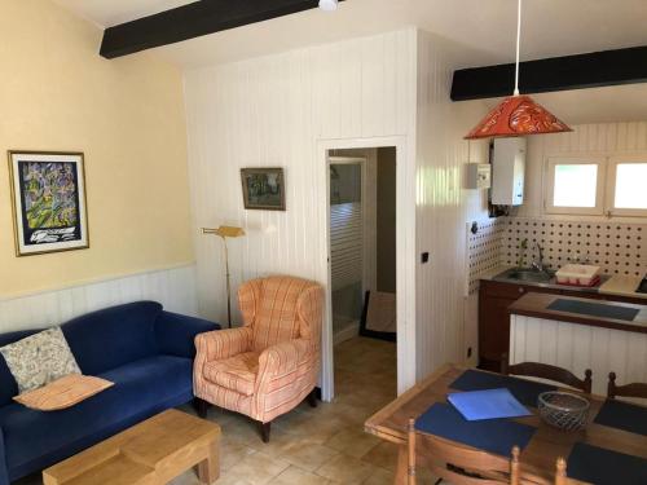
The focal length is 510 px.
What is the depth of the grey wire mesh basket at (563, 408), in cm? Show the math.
Opposite edges: (537, 408), (589, 408)
Physical size ≈ 19.5 cm
Size in the image = 589 - 537 = 52 px
Depth = focal length × physical size / size in the image = 510 × 19.5 / 52 = 191.2 cm
